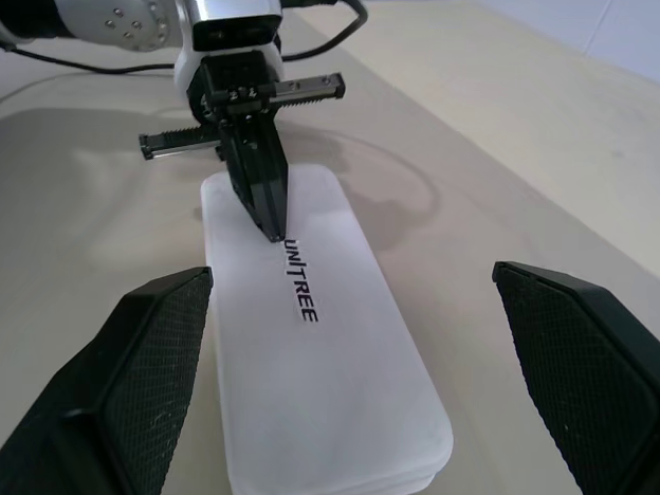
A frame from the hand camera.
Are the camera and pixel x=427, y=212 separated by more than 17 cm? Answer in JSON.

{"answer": true}

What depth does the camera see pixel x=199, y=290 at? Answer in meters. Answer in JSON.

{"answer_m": 0.093}

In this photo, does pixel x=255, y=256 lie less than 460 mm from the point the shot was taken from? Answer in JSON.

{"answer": true}

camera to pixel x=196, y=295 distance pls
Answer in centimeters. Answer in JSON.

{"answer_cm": 9.1}

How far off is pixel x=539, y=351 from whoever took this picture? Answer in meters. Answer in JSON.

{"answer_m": 0.083}

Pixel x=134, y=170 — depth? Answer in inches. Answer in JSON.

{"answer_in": 12.3}

